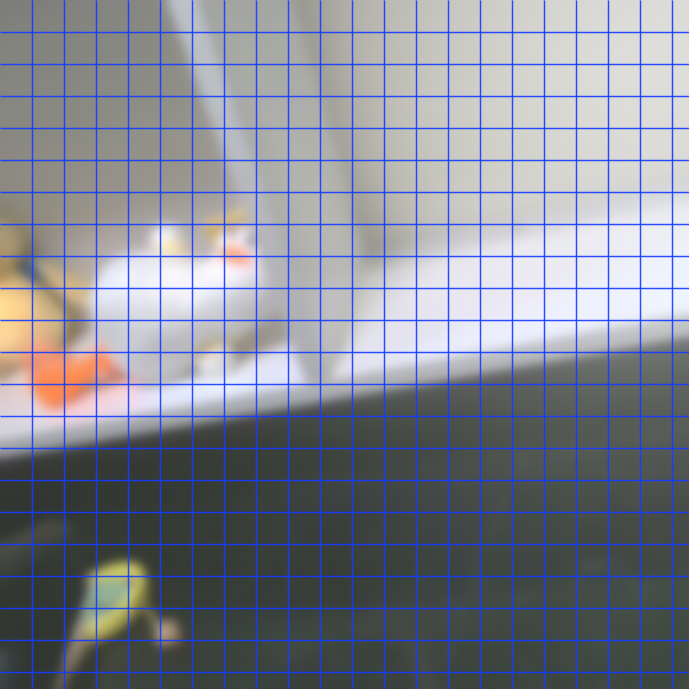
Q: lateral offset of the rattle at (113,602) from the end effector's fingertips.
left: 14.7 cm

